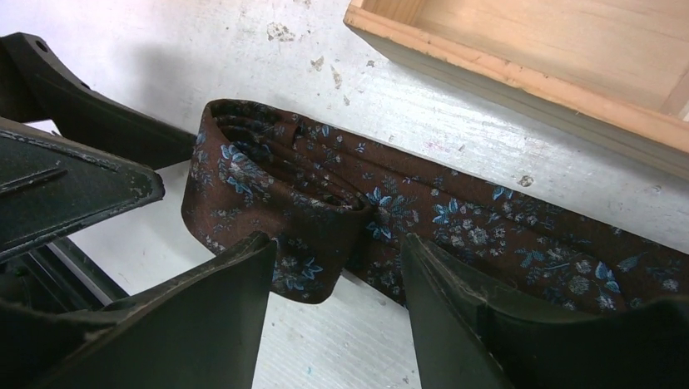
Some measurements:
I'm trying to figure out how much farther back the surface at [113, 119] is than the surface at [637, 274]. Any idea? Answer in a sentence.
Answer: The depth gap between the surface at [637, 274] and the farther surface at [113, 119] is 0.101 m.
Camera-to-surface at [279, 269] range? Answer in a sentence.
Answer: The distance between the lens and the surface at [279, 269] is 0.162 m.
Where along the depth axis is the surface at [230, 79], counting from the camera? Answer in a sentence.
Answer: The camera sees the surface at [230, 79] at a depth of 0.234 m.
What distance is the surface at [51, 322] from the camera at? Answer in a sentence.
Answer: The camera depth at the surface at [51, 322] is 0.041 m.
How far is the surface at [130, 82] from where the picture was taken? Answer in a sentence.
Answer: From the lens, the surface at [130, 82] is about 0.288 m away.
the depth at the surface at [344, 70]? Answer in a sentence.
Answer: The camera sees the surface at [344, 70] at a depth of 0.194 m.
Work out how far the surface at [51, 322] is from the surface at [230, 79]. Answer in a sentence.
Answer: From the surface at [51, 322] to the surface at [230, 79] it is 0.217 m.
